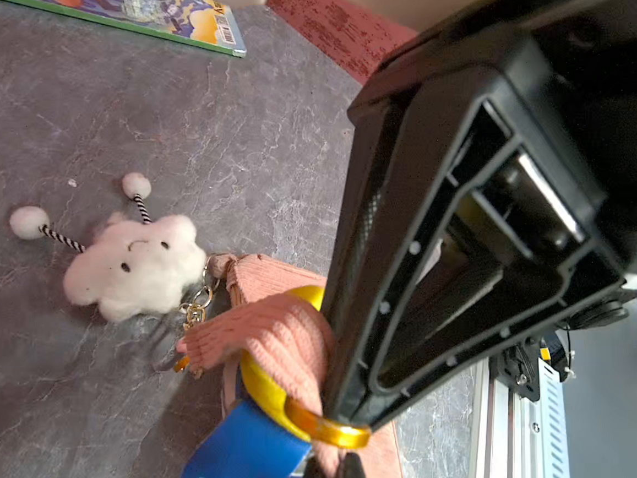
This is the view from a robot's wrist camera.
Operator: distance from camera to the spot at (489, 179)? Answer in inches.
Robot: 3.2 in, roughly.
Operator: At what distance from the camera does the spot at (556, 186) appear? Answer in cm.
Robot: Around 7.7 cm.
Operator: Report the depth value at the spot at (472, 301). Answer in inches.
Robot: The camera is 4.1 in from the spot at (472, 301).
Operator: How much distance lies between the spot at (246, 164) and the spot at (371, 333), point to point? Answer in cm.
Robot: They're about 35.2 cm apart.
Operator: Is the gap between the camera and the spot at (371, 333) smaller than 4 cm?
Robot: no
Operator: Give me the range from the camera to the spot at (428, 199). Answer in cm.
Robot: That's 7.6 cm.
